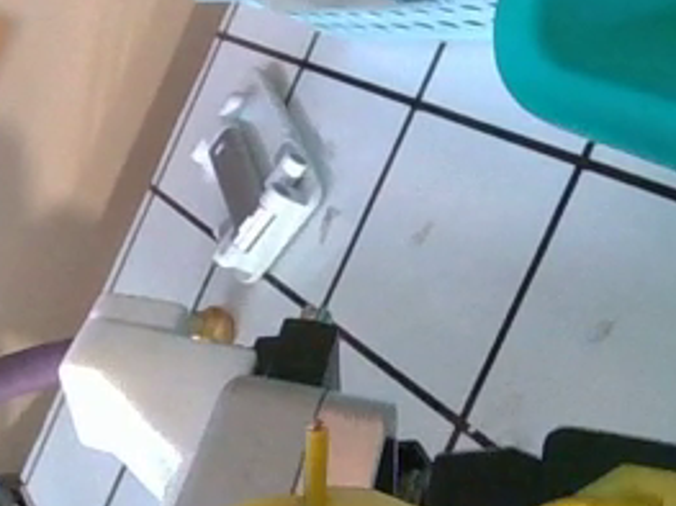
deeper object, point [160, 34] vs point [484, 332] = point [160, 34]
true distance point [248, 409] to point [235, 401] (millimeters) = 2
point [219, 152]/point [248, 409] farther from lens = point [219, 152]
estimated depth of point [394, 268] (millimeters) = 412
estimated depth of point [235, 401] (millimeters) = 137
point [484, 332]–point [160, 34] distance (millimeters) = 379
